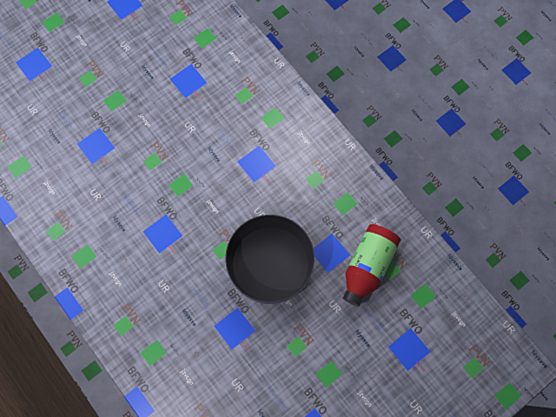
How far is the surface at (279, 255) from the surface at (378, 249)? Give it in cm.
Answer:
Around 16.4 cm
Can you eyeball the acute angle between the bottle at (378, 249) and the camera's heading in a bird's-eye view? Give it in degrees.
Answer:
Around 28 deg
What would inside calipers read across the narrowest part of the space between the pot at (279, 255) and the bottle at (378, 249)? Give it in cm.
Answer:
Around 5.4 cm
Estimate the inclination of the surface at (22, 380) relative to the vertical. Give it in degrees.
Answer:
Around 0 deg
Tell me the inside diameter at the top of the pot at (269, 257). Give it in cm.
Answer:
Around 13.6 cm
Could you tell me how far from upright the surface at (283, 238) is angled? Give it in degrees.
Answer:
Around 90 deg
